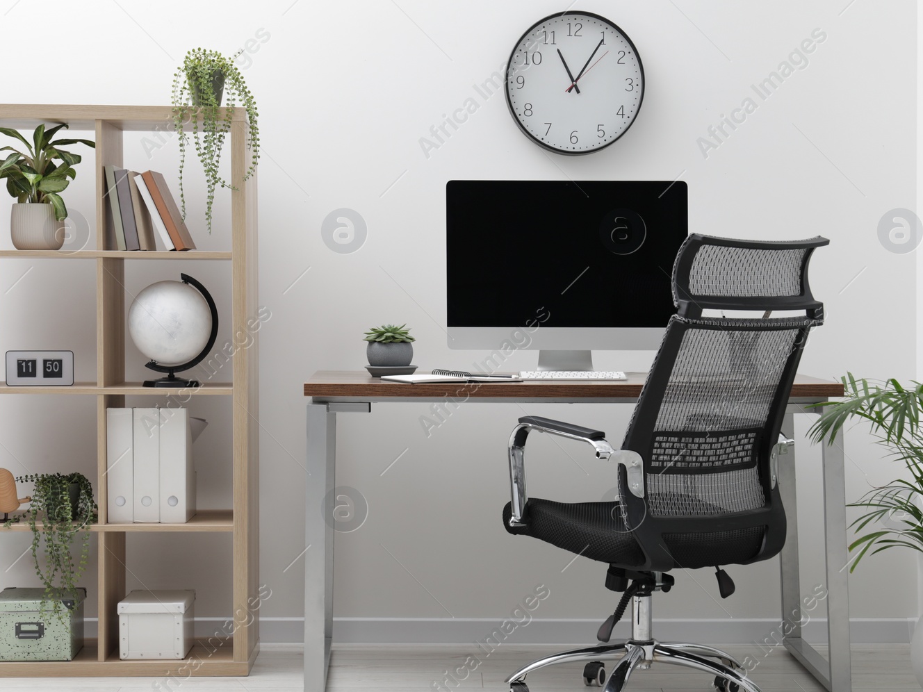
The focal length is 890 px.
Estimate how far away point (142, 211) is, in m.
2.744
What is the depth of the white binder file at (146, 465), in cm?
277.5
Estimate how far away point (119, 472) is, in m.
2.771
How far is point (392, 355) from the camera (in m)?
2.723
